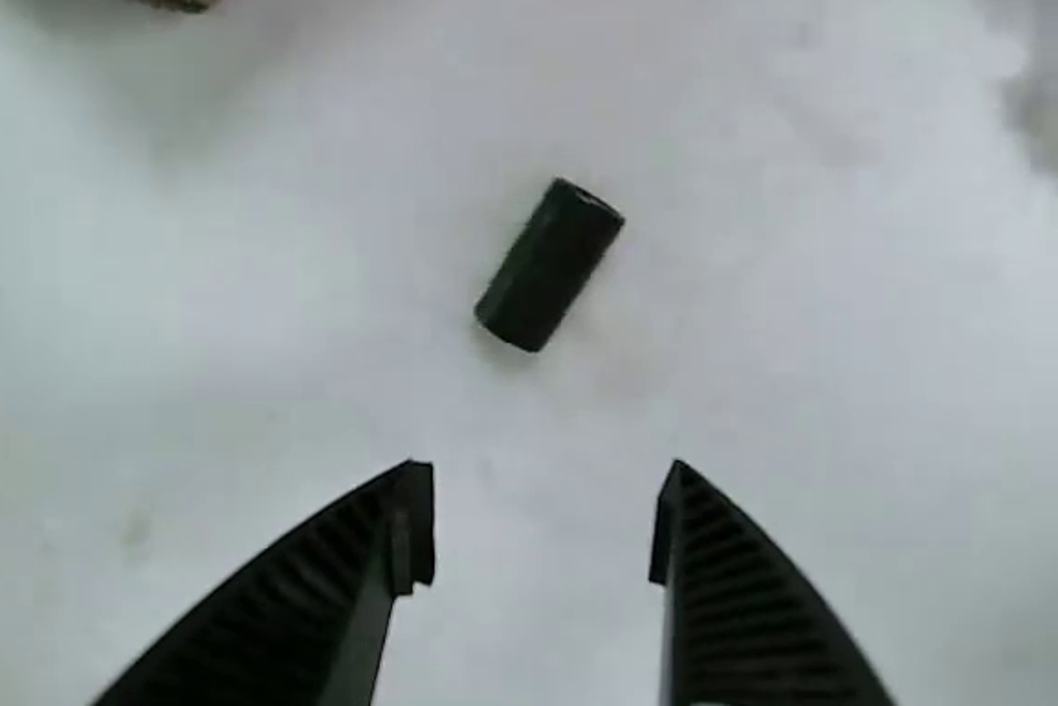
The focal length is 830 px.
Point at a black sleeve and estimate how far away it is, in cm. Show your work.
Location: (551, 268)
Opposite edges: (503, 339), (593, 194)
Size in pixels = √((593 - 503)² + (339 - 194)²) = 171 px
Physical size ≈ 3.6 cm
Distance from the camera = focal length × physical size / size in pixels = 830 × 3.6 / 171 = 17.5 cm
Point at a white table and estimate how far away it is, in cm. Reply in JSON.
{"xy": [838, 209], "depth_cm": 18.0}
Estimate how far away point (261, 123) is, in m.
0.188
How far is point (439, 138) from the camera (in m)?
0.184
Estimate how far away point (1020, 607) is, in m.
0.201
